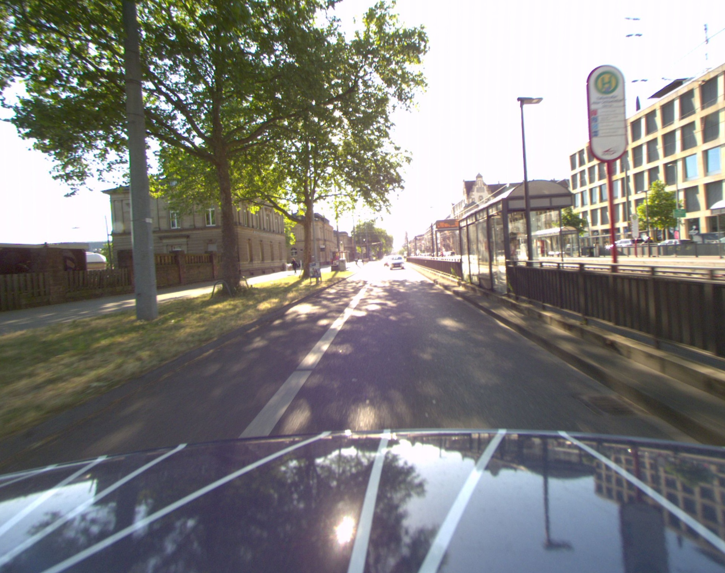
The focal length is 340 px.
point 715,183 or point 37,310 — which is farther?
point 715,183

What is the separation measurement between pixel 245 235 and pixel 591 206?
56.6m

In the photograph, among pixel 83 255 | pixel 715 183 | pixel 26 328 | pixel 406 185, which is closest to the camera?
pixel 26 328

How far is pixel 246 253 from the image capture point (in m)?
36.9

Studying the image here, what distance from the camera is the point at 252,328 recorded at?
8101mm

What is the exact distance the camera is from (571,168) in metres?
61.3

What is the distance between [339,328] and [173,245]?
3362 cm

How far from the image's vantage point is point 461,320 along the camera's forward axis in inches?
324

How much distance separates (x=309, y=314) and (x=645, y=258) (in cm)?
2268

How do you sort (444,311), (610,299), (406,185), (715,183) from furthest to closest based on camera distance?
(715,183) → (406,185) → (444,311) → (610,299)

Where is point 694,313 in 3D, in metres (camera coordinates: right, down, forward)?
(3.28, 0.26, 3.14)

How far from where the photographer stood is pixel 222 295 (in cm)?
1445

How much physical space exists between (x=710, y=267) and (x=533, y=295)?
13.0 metres

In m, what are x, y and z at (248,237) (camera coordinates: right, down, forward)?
(-12.11, -5.34, 37.46)

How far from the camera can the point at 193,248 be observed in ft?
117

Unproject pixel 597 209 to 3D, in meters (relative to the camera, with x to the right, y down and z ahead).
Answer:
(40.66, -13.18, 54.91)

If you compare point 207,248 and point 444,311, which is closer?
point 444,311

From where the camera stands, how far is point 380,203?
104ft

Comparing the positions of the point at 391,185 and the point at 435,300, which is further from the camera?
the point at 391,185

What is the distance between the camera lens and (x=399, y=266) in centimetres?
3736

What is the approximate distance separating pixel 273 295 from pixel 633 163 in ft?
182

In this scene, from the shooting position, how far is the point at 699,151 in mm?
34667

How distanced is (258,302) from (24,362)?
7137 mm
